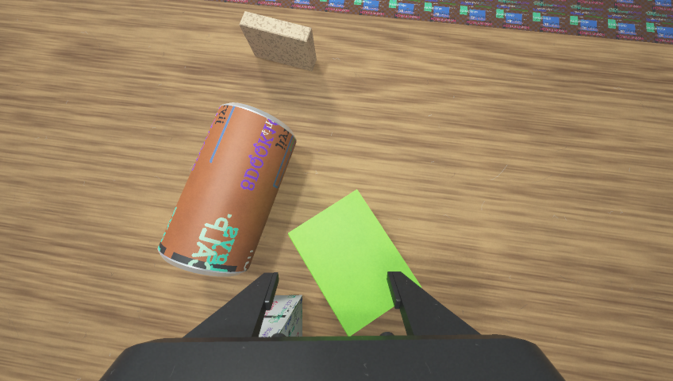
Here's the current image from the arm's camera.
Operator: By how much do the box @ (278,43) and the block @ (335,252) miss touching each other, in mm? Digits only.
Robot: 140
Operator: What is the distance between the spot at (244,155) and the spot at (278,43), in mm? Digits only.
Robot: 123
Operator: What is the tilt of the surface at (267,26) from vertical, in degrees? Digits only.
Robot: 88
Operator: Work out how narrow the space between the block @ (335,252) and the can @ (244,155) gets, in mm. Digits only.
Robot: 28
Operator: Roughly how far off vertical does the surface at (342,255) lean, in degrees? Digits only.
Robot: 90
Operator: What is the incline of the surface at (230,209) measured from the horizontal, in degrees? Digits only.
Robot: 31
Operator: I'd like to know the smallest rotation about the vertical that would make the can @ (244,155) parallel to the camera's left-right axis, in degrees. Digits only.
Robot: 71
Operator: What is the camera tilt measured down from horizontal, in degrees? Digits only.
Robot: 81
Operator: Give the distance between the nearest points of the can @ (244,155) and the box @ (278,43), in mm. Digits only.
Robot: 78
